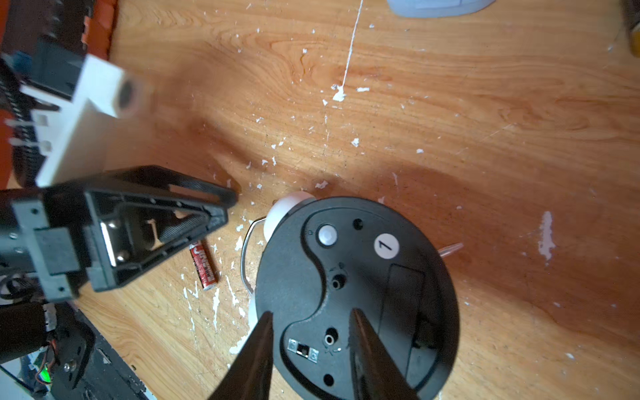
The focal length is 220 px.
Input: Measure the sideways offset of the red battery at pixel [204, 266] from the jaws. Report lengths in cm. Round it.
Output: left 11 centimeters
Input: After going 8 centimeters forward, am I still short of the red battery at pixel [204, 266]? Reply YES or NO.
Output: YES
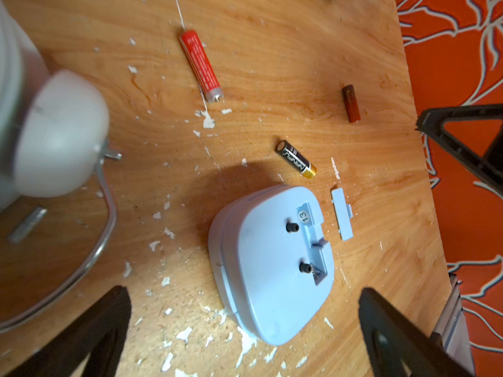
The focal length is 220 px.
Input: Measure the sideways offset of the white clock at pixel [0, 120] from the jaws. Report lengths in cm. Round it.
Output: left 8 centimeters
